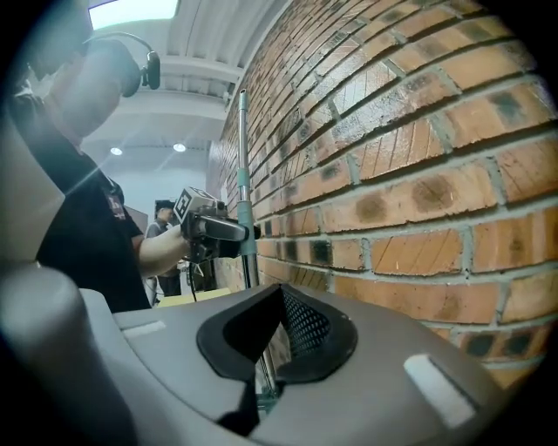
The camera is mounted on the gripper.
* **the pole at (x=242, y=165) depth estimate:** 0.234m
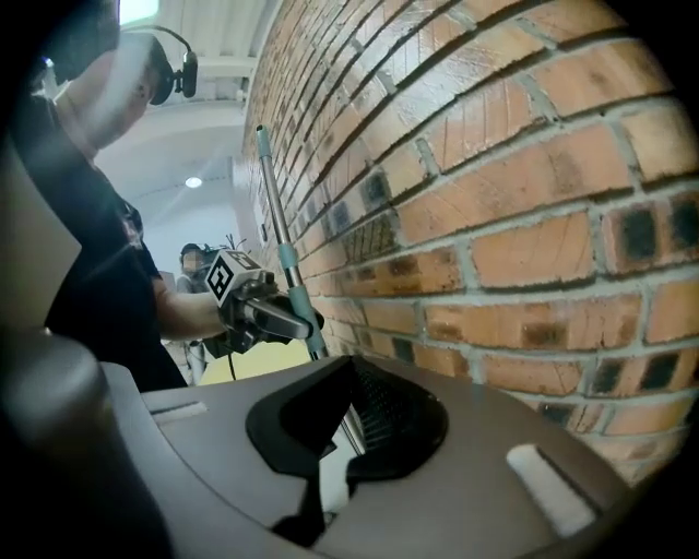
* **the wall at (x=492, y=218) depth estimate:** 0.115m
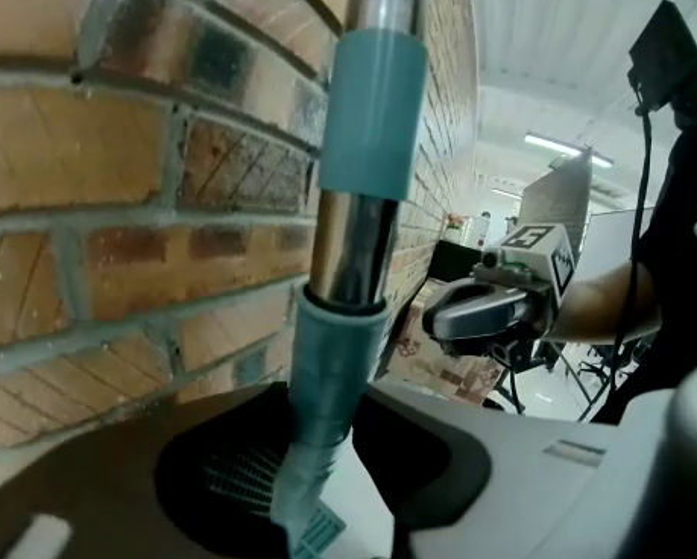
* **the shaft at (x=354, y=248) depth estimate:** 0.067m
